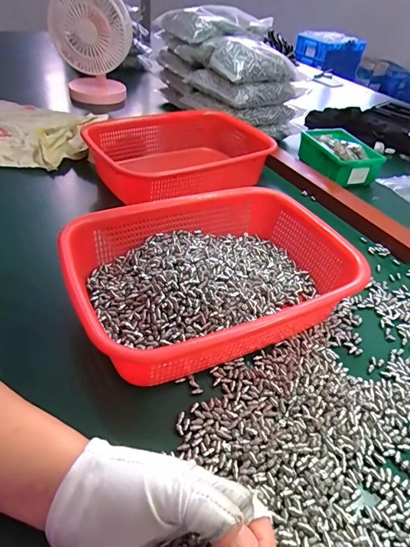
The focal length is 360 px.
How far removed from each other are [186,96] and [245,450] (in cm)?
77.1

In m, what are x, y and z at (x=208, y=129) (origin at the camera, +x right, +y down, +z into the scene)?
(0.006, -0.289, 0.728)

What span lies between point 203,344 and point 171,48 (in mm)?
811

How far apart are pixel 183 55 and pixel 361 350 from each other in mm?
702

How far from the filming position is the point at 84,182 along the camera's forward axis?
1.992 feet

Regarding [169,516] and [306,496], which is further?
[306,496]

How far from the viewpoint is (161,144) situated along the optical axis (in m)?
0.706

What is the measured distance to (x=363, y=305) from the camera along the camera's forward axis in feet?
1.413

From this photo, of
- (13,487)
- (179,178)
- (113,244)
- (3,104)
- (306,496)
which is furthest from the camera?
(3,104)

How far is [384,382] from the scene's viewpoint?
1.148 ft

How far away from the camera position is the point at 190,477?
0.637 feet

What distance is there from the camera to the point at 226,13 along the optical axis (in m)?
0.794

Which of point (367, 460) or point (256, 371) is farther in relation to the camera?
point (256, 371)

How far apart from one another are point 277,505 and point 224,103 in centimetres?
69.4

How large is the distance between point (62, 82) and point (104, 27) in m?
0.694

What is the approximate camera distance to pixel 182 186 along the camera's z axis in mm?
532

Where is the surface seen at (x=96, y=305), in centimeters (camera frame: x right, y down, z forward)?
(-11.3, 3.4, 37.9)

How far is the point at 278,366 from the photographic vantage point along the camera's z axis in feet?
1.143

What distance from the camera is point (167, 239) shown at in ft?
1.425

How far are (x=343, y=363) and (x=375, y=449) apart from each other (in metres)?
0.085

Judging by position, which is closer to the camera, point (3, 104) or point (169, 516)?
point (169, 516)

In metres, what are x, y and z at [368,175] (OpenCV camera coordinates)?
(0.299, -0.178, 0.664)

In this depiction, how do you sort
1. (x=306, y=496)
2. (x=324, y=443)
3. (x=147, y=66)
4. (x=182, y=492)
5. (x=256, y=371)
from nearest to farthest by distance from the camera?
(x=182, y=492), (x=306, y=496), (x=324, y=443), (x=256, y=371), (x=147, y=66)
